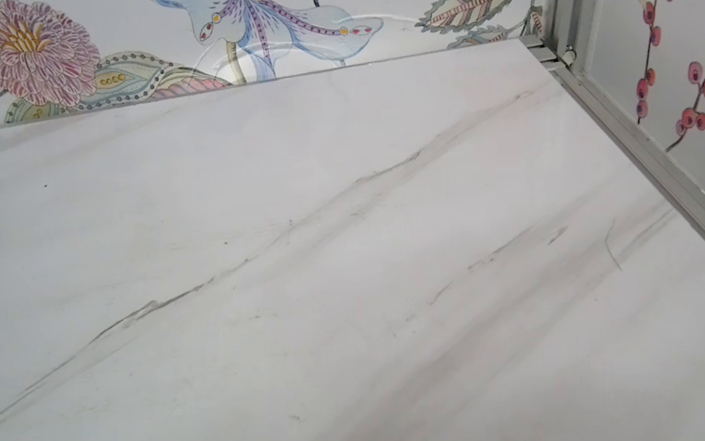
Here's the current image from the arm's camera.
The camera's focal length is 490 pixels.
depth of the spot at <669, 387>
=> 0.185 m
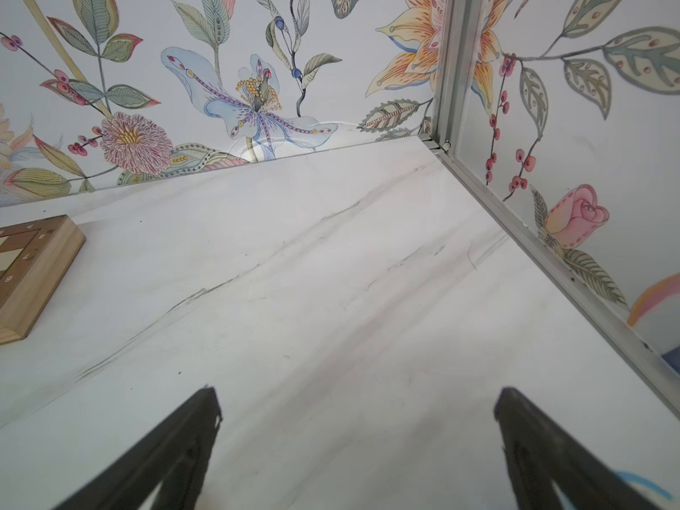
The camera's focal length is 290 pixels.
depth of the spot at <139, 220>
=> 0.342 m
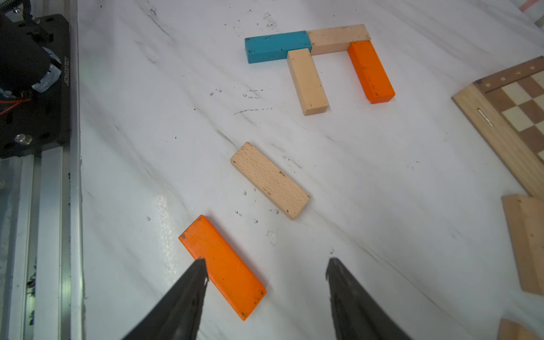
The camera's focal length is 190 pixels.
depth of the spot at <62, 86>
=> 0.230 m
